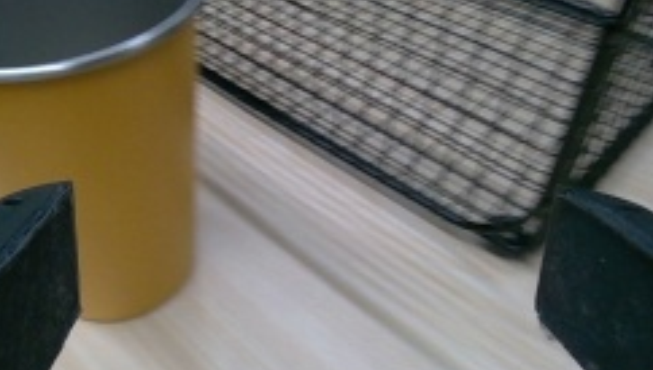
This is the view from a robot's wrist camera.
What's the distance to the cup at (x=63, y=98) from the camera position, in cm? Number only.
12.7
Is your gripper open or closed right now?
My gripper is open.
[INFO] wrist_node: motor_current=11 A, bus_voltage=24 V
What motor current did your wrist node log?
11 A
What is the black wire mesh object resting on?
It is resting on a light wooden surface.
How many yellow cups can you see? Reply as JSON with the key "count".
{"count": 1}
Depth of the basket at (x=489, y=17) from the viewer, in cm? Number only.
37.4
